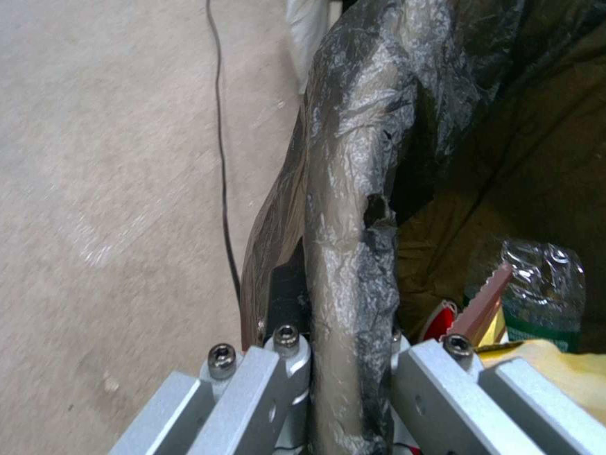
Estimate depth: the spot at pixel column 199, row 80. [inches] Format: JSON
Answer:
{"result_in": 34.7}
please estimate depth for the spot at pixel column 443, row 59
[inches] Format: JSON
Answer:
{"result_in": 5.8}
Find the real distance, not the image one, between the spot at pixel column 206, row 318 and the spot at pixel column 14, row 247. [inches] Format: JSON
Answer:
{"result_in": 14.7}
Looking at this photo, what's the depth of the spot at pixel column 206, row 318? [inches] Format: JSON
Answer:
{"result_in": 22.2}
The spot at pixel column 274, row 93 is how far from the camera? [inches] Format: JSON
Answer:
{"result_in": 34.5}
Please compare the spot at pixel column 175, row 50 and the spot at pixel column 14, row 247 and say which is nearer to the camera. Format: JSON
Answer:
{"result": "spot at pixel column 14, row 247"}
Find the real distance, not the image one, between the spot at pixel column 443, row 59 and the spot at pixel column 199, row 80. [inches] Format: JSON
Answer:
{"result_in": 33.1}
How far would I have to move to get from the spot at pixel column 274, row 93 to the spot at pixel column 175, row 50 in a straight line? [inches] Format: JSON
Answer:
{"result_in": 12.3}
